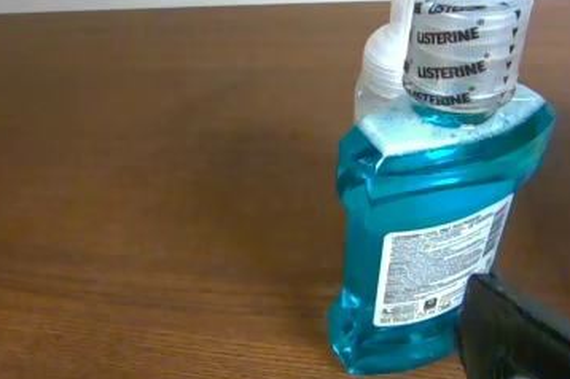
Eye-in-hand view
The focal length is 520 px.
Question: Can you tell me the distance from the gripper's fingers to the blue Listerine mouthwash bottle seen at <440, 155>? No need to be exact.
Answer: 0.10 m

